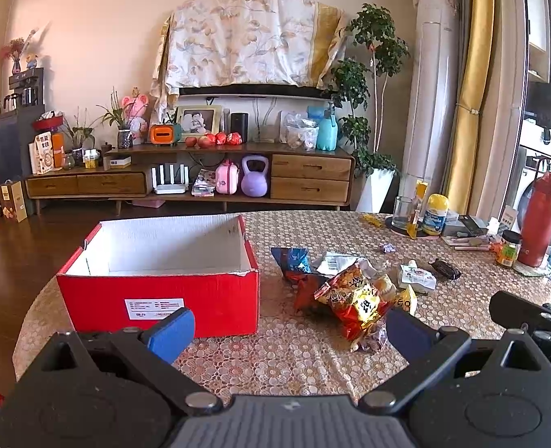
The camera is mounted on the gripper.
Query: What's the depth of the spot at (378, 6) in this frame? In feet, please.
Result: 5.4 ft
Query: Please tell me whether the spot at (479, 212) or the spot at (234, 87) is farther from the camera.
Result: The spot at (234, 87)
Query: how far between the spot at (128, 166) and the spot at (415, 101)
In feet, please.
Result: 6.5 ft
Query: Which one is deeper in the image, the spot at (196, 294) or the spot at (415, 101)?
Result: The spot at (415, 101)
